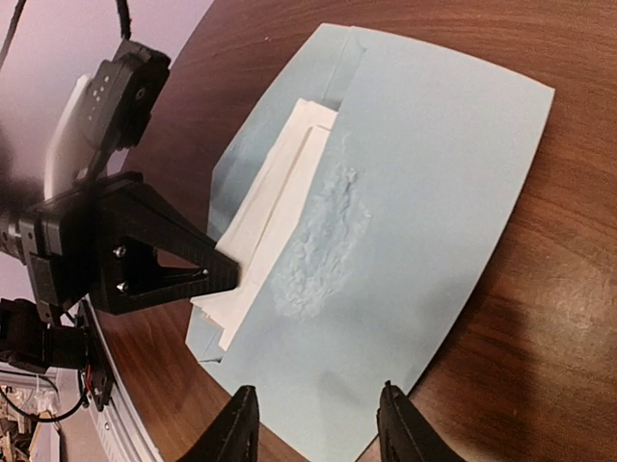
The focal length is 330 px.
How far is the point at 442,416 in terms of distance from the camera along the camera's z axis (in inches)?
4.74

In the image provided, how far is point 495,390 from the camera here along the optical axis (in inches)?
4.36

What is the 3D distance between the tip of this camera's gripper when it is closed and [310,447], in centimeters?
8.7

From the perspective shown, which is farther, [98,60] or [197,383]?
[98,60]

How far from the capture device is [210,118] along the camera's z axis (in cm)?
31.6

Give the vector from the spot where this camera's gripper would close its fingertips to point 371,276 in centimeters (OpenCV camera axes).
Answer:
(2.4, -3.3, 5.2)

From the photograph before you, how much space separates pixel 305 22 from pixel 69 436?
751 mm

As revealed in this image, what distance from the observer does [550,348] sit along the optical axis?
102 millimetres

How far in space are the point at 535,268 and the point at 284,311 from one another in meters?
0.12

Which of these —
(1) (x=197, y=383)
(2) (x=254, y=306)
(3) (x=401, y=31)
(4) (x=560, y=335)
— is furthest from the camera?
(1) (x=197, y=383)

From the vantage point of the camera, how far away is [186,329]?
0.25 metres

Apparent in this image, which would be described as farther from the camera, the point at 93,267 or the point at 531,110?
the point at 93,267

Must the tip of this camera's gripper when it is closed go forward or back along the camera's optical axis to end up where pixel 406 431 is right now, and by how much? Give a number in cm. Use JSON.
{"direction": "back", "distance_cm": 2.8}

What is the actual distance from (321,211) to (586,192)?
124mm

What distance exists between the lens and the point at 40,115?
38.6cm

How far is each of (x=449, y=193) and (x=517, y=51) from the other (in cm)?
10.2

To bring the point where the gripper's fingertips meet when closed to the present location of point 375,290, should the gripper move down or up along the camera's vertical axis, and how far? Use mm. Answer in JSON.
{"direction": "up", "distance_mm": 27}

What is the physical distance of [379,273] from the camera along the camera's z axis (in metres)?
0.14

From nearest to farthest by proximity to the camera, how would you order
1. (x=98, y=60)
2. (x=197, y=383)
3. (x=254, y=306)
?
(x=254, y=306), (x=197, y=383), (x=98, y=60)

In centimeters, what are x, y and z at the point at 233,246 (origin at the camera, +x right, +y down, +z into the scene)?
(-4.1, 0.9, 16.4)

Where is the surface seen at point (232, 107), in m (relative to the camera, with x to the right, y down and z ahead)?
(-0.077, -0.117, 0.293)

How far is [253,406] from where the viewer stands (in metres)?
0.09

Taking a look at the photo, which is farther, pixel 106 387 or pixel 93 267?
pixel 106 387

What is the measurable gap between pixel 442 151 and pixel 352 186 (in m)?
0.04

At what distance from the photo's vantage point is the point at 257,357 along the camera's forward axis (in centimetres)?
17.1

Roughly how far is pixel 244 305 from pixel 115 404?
29.7cm

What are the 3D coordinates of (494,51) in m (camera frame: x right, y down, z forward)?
(0.103, -0.101, 0.148)
